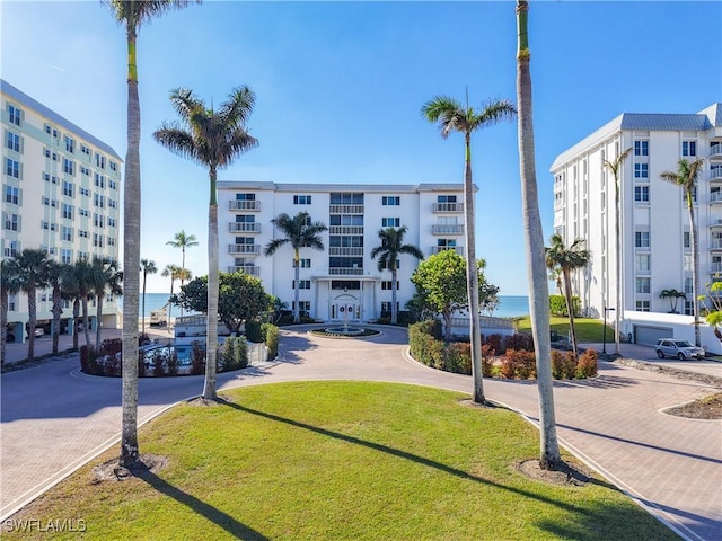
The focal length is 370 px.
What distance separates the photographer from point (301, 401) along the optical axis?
46.0 ft

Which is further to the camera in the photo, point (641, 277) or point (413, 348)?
point (641, 277)

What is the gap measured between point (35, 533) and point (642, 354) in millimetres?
36149

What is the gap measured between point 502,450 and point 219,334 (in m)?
31.0

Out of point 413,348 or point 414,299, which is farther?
point 414,299

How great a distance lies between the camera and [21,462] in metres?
9.49

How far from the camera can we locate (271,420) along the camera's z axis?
12.0 metres

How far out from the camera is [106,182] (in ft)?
173

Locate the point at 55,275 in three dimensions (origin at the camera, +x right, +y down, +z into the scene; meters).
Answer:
(-21.71, 0.36, 26.20)

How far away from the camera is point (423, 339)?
23156mm

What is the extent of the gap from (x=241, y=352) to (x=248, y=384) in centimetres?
483

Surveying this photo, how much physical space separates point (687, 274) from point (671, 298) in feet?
11.4

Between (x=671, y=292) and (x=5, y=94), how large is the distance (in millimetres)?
69970

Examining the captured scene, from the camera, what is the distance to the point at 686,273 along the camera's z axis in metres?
39.7

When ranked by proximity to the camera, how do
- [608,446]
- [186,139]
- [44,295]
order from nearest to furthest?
[608,446]
[186,139]
[44,295]

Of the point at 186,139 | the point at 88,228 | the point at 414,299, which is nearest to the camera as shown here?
the point at 186,139

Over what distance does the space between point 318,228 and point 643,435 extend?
38177 millimetres

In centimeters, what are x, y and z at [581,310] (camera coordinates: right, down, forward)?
(2786, 506, 4653)

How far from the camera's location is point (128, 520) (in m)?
6.86

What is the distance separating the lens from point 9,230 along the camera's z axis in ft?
121

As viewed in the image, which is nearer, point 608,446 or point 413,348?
point 608,446

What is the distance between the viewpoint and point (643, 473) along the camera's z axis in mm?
8953

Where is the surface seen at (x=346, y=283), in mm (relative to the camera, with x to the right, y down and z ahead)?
(-1854, 1706, 48438)
